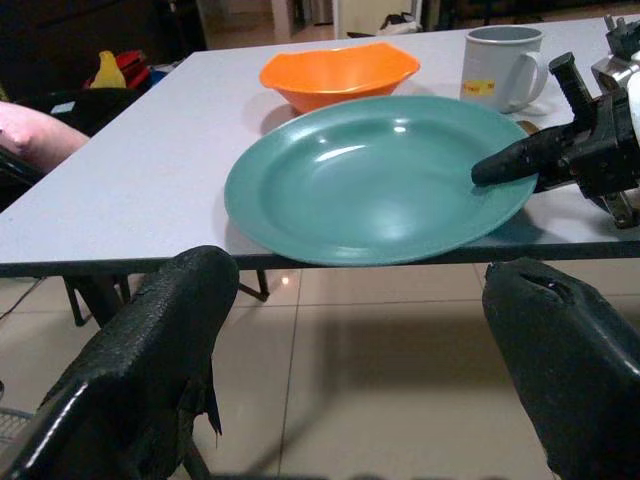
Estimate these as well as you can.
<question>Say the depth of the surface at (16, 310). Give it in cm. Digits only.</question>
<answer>117.2</answer>
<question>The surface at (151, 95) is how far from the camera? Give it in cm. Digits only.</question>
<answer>62.7</answer>
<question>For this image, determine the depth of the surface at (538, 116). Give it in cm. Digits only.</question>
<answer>44.0</answer>
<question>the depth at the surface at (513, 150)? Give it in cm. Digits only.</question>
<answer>26.7</answer>
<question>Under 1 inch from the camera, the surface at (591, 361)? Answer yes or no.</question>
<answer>No.</answer>
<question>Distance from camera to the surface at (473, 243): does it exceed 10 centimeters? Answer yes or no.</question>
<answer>Yes.</answer>
